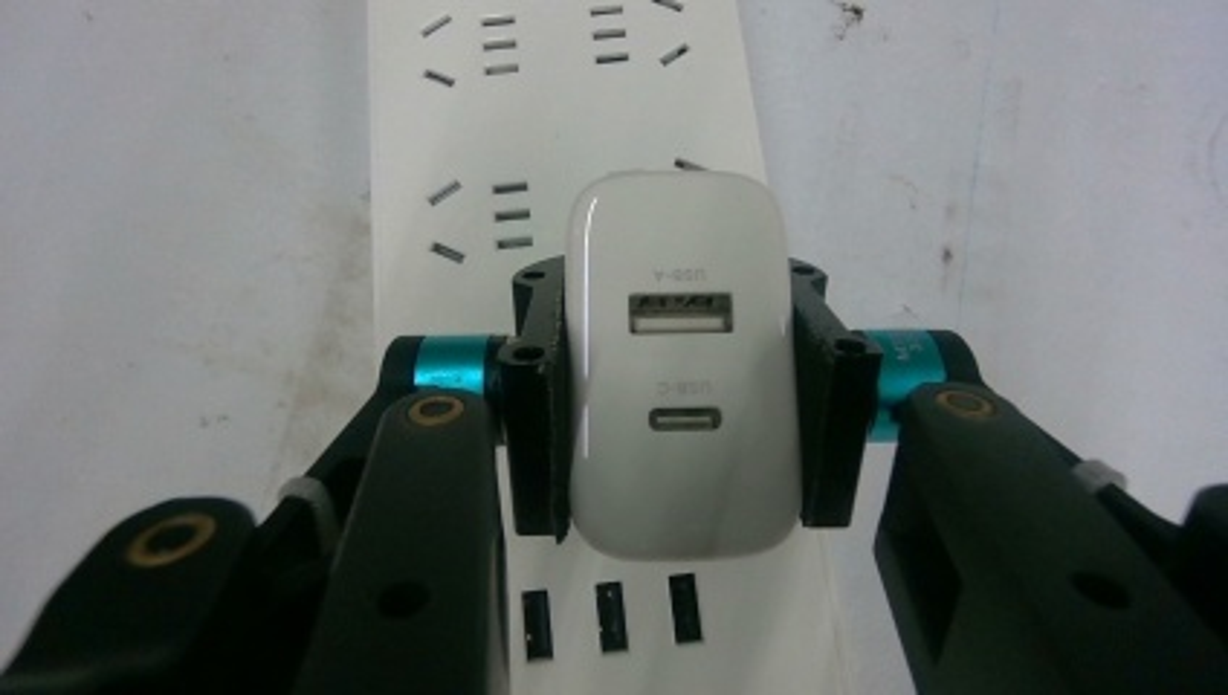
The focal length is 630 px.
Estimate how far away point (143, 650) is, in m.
0.047
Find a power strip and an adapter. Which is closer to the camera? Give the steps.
Power strip: at (540, 94), depth ≈ 14.1 cm
Adapter: at (679, 308), depth ≈ 9.4 cm
Depths: 9.4 < 14.1
Answer: adapter
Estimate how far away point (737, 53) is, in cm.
14.2
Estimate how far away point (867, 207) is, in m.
0.167
